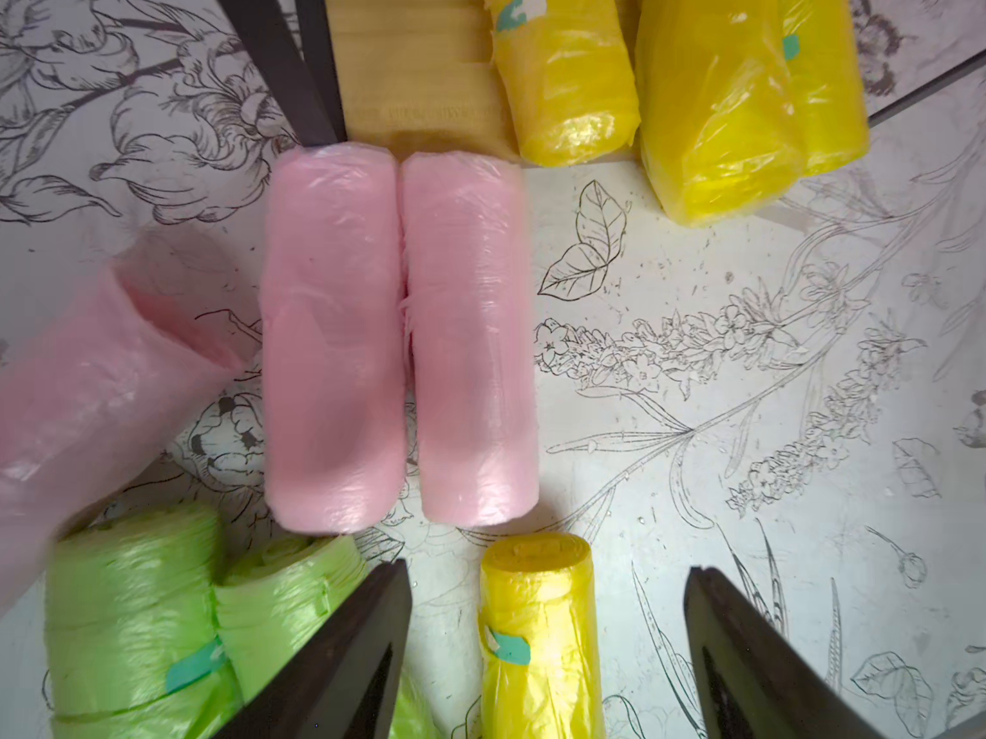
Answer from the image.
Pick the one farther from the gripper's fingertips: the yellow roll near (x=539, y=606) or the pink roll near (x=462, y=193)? The pink roll
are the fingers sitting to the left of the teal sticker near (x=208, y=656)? No
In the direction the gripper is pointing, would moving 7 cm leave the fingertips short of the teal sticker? No
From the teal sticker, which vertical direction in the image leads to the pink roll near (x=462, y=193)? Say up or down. Up
